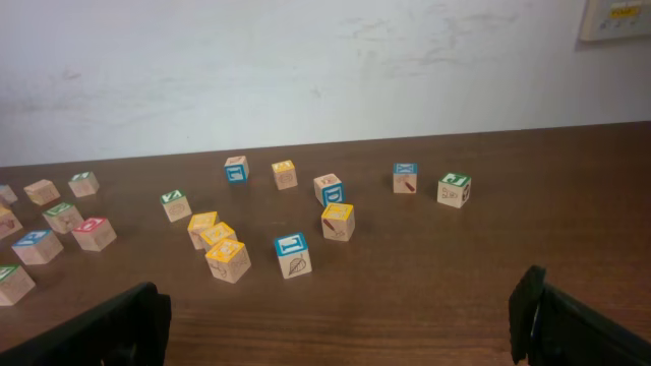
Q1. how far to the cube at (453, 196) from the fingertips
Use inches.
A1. Roughly 14.1 inches

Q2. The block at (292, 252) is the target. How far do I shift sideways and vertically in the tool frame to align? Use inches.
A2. 1.2 inches left / 5.1 inches down

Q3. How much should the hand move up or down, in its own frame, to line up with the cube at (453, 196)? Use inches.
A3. 4.6 inches down

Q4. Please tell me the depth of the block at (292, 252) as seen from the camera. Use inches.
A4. Roughly 13.0 inches

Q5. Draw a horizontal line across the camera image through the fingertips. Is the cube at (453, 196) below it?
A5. No

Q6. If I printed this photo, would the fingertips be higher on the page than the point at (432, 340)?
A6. Yes

